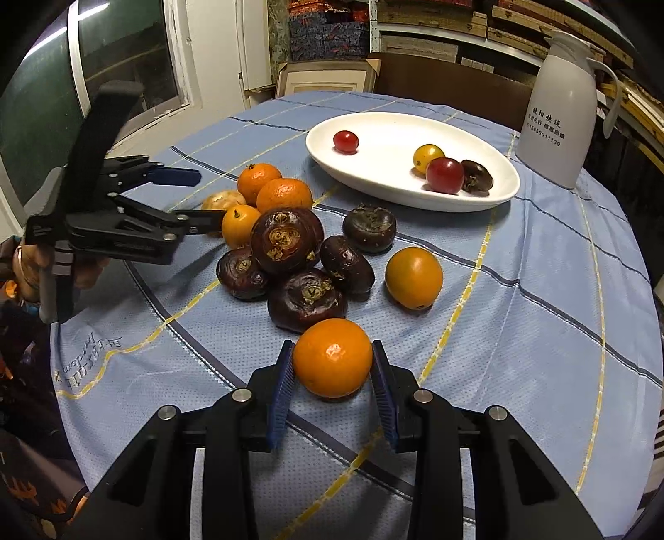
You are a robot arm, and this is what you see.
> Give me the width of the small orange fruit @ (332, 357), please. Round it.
I'd estimate 0.03 m.
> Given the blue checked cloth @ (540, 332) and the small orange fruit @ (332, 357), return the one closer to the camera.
Closer: the small orange fruit
